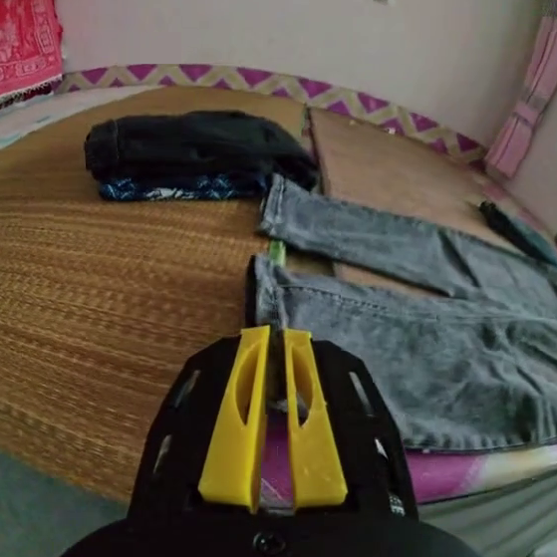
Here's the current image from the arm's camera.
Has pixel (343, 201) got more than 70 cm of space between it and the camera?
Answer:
no
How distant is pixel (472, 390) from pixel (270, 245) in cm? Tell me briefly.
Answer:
Around 32.5 cm, point to point.
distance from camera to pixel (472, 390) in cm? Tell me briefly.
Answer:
That's 27.6 cm.
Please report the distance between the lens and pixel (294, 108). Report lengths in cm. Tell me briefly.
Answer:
The depth is 149.7 cm.
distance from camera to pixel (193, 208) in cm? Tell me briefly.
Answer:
Roughly 43.5 cm from the viewpoint.
